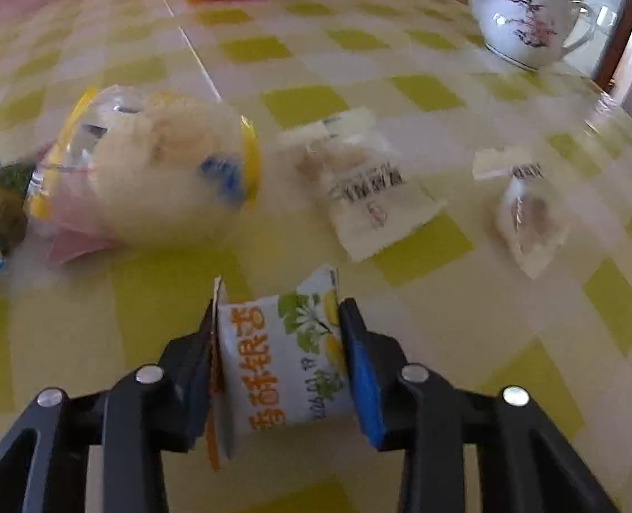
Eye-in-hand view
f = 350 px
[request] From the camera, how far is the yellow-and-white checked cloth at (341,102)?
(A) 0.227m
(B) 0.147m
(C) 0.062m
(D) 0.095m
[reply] (A)
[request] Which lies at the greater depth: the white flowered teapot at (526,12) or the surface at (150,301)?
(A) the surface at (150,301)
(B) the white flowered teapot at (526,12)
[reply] (B)
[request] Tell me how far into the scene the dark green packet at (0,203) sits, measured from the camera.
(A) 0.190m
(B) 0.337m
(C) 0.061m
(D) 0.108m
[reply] (D)
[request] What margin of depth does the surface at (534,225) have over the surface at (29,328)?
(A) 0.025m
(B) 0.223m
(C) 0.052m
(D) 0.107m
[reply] (C)
